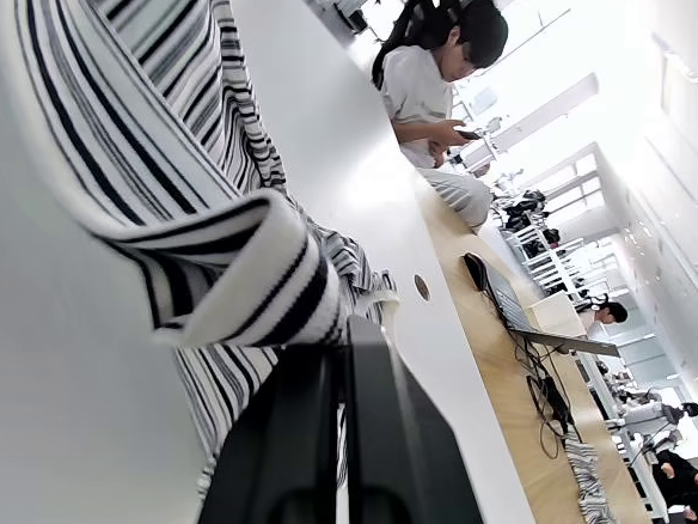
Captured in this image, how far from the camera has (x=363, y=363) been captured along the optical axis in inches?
2.74

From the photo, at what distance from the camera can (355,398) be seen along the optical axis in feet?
0.207

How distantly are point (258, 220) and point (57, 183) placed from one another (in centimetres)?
5.5

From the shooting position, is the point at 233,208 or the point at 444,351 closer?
the point at 233,208

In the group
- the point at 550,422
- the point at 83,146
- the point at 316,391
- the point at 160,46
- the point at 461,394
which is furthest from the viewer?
the point at 550,422

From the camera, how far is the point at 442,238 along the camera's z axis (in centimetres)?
72.1

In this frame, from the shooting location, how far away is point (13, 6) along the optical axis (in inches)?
3.36

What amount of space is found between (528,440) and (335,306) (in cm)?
62.0

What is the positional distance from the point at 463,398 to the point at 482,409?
1.93 inches

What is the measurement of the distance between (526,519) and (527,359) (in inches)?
16.15

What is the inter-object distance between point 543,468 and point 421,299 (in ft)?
1.124

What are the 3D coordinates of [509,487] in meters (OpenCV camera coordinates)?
(0.195, 0.273, 0.422)

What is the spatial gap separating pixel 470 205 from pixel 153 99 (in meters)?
0.972

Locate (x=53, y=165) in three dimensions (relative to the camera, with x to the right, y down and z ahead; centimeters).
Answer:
(-6.8, -2.2, 8.6)

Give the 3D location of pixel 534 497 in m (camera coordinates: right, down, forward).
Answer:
(0.268, 0.338, 0.500)

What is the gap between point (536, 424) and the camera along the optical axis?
1.990ft

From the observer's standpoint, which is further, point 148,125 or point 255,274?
point 148,125

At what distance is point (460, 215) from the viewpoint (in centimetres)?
98.2

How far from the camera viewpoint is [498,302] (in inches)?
30.86

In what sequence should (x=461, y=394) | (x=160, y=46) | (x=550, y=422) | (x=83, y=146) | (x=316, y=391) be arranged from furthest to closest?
1. (x=550, y=422)
2. (x=461, y=394)
3. (x=160, y=46)
4. (x=83, y=146)
5. (x=316, y=391)

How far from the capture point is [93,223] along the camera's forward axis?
0.081 m

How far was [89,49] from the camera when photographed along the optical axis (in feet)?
0.307
